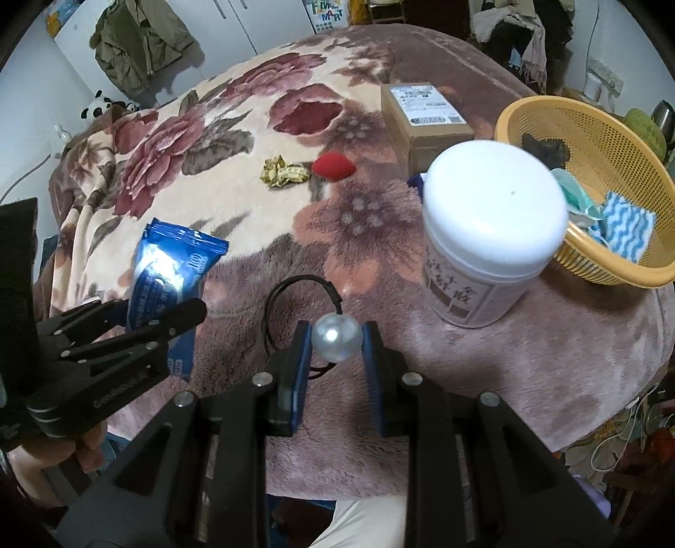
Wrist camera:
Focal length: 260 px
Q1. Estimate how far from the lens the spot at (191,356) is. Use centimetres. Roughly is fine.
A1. That's 17 centimetres.

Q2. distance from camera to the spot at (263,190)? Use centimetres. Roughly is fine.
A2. Maybe 39 centimetres.

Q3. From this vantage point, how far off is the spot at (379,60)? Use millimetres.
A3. 488 millimetres.

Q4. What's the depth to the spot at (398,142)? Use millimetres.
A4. I'd estimate 319 millimetres.

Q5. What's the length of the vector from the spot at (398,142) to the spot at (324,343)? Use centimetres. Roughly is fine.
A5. Best guess: 31 centimetres.

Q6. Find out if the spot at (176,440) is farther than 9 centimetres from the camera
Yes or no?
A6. No

